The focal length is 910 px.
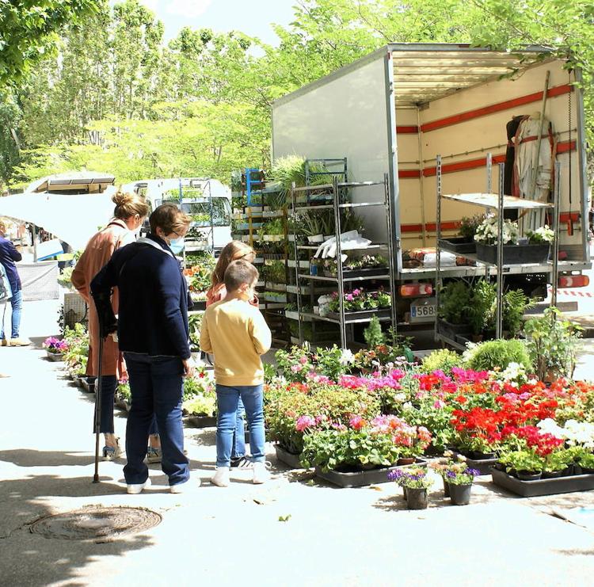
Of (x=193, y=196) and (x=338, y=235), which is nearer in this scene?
(x=338, y=235)

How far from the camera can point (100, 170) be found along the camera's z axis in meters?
43.2

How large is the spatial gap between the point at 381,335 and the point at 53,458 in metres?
4.27

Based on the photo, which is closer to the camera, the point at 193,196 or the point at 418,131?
the point at 418,131

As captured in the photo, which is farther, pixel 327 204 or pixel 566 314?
pixel 566 314

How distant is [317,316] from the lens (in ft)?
40.2

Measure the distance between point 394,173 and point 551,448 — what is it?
18.6ft

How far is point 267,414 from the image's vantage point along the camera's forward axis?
7.70 metres

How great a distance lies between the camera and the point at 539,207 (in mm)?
10039

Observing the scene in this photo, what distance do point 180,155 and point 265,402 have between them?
30.2m

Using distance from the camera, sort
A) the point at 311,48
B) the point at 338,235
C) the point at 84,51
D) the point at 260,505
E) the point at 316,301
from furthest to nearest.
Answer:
the point at 84,51 > the point at 311,48 > the point at 316,301 > the point at 338,235 > the point at 260,505

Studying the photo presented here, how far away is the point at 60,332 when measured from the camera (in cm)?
1588

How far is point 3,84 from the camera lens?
518 inches

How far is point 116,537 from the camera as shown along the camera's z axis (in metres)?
5.36

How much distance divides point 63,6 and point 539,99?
679cm

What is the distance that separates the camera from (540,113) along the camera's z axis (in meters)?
12.4

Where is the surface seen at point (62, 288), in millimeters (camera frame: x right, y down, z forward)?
(-7175, -146, 28000)

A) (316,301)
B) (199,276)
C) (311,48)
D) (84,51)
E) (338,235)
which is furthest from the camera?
(84,51)

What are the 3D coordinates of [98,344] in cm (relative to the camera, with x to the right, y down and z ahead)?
(-159, 41, 732)

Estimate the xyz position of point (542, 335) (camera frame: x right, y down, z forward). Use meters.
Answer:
(2.34, 0.40, 8.72)

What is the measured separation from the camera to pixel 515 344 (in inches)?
352

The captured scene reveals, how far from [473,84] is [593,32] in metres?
3.63

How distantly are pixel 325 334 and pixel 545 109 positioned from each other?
432cm
